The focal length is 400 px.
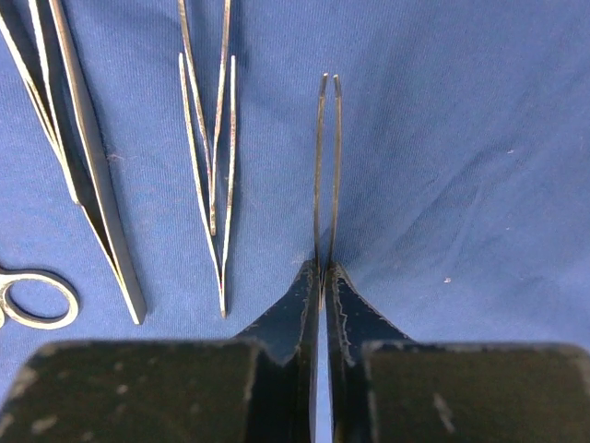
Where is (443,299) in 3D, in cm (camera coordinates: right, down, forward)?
(6.5, 3.4, 16.8)

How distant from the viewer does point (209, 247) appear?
0.148 metres

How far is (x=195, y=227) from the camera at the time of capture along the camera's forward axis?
0.474ft

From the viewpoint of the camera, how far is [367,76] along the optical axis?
12.0cm

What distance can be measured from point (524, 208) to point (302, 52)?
101 millimetres

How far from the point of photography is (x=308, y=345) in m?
0.073

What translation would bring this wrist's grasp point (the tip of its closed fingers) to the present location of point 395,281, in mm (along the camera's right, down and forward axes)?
(31, 8, 12)

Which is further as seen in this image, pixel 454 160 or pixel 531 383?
pixel 454 160

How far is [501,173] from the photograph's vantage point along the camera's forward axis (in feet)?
0.455

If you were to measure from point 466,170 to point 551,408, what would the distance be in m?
0.121

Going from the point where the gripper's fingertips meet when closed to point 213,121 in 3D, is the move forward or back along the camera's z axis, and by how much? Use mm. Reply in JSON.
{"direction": "back", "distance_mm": 24}

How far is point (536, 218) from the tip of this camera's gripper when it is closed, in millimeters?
86

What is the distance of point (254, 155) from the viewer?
131 mm

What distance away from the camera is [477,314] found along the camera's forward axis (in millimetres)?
174

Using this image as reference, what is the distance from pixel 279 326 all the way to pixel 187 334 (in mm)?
98

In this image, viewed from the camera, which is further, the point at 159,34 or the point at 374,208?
the point at 374,208

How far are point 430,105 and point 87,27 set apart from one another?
0.102 metres

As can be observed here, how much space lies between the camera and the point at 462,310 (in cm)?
17.2

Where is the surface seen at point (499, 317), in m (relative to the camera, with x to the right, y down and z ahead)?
(0.094, 0.045, 0.176)

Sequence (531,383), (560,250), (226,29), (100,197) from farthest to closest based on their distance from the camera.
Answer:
(560,250)
(100,197)
(226,29)
(531,383)

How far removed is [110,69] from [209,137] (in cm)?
3.2

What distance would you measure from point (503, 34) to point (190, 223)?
11.8 cm

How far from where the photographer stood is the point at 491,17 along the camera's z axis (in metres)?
0.113

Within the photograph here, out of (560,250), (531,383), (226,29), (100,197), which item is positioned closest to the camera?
(531,383)

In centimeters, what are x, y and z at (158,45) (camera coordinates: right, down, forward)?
(-3.8, -4.9, 11.4)

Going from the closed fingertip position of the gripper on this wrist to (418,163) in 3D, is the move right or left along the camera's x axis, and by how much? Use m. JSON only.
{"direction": "right", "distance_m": 0.032}

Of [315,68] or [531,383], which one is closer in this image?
[531,383]
